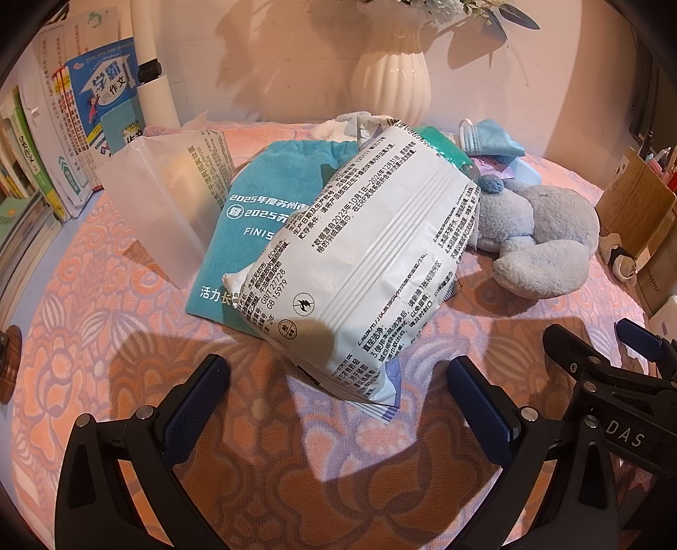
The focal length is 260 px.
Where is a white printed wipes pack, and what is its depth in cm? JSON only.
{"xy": [363, 258], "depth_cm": 7.1}
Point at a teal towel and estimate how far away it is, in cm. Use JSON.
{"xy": [262, 215], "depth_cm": 12.9}
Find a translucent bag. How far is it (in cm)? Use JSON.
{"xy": [165, 203], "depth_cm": 10.1}
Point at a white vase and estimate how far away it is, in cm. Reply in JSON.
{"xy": [391, 86], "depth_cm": 20.5}
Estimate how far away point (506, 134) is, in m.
0.139
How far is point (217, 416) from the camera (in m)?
0.092
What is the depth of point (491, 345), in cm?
11.2
